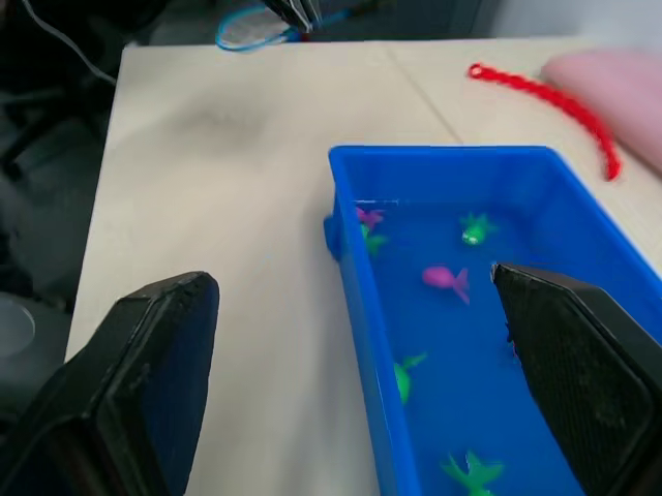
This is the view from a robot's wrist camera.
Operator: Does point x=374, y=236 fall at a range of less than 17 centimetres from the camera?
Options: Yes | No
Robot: No
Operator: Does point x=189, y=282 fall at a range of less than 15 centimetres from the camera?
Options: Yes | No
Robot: Yes
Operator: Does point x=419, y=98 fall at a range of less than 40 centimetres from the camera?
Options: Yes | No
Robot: No
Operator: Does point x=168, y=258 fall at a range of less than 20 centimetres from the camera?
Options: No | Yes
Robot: No
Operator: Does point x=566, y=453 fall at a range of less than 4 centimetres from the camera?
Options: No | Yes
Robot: No
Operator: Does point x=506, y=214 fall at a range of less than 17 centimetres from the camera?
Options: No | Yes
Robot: No
